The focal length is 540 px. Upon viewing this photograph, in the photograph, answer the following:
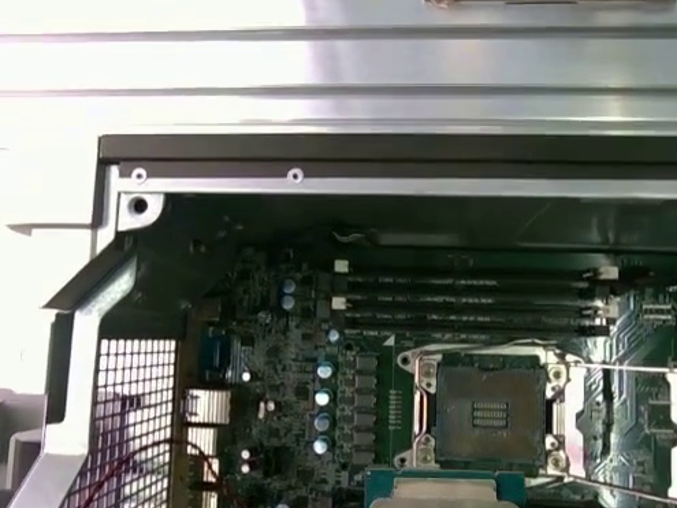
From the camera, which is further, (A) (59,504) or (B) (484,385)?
(B) (484,385)

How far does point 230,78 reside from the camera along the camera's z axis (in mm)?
358

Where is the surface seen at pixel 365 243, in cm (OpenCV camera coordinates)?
(1.5, -0.6, 30.1)

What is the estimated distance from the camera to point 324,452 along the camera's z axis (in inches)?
11.60

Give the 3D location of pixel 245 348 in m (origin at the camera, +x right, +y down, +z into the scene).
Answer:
(-0.053, 0.054, 0.311)

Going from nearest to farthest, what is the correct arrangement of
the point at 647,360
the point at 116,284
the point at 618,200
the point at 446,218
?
1. the point at 618,200
2. the point at 116,284
3. the point at 446,218
4. the point at 647,360

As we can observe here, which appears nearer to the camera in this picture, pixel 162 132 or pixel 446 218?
pixel 162 132

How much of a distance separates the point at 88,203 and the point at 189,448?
0.158 m

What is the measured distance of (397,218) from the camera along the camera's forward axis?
0.238m

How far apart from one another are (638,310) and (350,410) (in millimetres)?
168

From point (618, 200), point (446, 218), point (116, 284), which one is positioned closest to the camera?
point (618, 200)

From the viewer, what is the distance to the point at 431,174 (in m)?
0.162

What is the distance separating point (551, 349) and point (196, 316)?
0.192 meters

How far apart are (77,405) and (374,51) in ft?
0.882

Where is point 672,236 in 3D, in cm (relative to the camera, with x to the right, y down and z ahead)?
(15.9, -0.9, 24.8)

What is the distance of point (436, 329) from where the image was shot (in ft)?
0.973

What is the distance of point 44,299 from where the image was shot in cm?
17.6

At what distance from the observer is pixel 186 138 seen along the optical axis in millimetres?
172

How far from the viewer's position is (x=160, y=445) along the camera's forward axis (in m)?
0.263

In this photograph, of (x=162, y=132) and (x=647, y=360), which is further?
(x=647, y=360)

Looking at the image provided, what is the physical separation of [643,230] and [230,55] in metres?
0.268

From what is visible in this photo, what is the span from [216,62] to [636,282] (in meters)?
0.288

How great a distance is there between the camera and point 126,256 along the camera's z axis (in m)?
0.187
